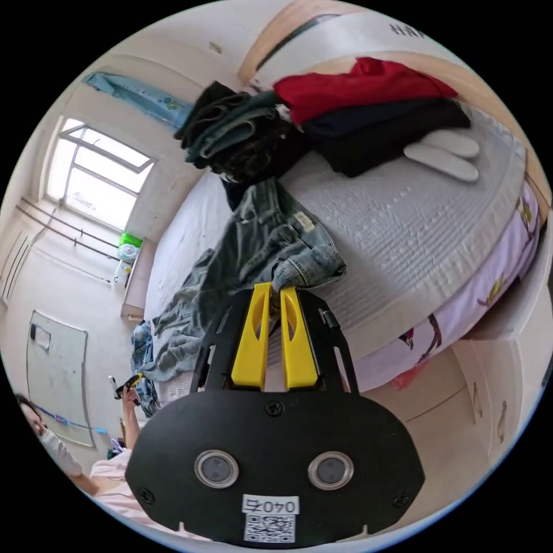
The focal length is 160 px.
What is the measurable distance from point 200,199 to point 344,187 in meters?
1.133

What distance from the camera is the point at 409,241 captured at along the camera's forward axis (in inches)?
6.96

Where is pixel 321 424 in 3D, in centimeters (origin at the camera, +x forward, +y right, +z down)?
(3.9, 1.4, 4.6)

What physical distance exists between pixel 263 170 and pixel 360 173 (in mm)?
275

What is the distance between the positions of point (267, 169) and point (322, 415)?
0.516m

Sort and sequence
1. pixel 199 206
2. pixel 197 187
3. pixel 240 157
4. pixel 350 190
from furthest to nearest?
1. pixel 197 187
2. pixel 199 206
3. pixel 240 157
4. pixel 350 190

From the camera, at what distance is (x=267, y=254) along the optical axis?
0.313m

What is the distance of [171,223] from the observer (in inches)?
66.47

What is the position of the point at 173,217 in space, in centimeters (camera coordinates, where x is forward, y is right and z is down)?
(178.6, -140.7, -87.1)

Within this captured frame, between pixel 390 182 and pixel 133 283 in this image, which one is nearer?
pixel 390 182

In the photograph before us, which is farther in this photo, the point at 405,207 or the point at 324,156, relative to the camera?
the point at 324,156

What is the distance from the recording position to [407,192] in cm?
18.4

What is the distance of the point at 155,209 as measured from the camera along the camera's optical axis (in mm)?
1635

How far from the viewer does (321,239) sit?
0.261 metres

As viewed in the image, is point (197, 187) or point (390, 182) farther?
point (197, 187)

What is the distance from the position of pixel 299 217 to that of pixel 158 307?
3.663 feet

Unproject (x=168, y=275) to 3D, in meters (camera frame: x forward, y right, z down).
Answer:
(0.946, -0.745, -0.049)

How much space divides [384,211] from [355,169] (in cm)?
11.2

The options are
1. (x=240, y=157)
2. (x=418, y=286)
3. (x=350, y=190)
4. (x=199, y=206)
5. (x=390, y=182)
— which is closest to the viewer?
(x=418, y=286)

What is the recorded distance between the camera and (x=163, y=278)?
3.434 ft

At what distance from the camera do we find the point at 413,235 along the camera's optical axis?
0.567ft

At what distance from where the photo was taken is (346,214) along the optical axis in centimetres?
25.3

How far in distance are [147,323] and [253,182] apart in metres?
1.273
